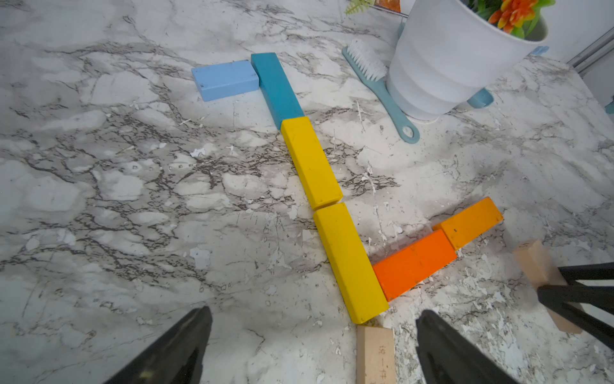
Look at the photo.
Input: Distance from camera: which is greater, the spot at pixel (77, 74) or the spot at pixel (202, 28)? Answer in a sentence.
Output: Looking at the spot at pixel (77, 74) and the spot at pixel (202, 28), the one further back is the spot at pixel (202, 28).
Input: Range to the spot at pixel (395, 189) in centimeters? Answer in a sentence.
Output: The z-distance from the camera to the spot at pixel (395, 189) is 24.0 cm.
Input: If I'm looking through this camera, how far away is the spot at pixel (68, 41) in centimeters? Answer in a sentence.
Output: The camera sees the spot at pixel (68, 41) at a depth of 20.9 cm.
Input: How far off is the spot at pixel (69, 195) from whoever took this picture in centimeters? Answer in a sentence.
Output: The estimated depth of the spot at pixel (69, 195) from the camera is 16.2 cm.
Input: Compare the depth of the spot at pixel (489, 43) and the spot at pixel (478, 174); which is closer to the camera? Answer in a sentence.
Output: Of the spot at pixel (489, 43) and the spot at pixel (478, 174), the camera is closer to the spot at pixel (489, 43).
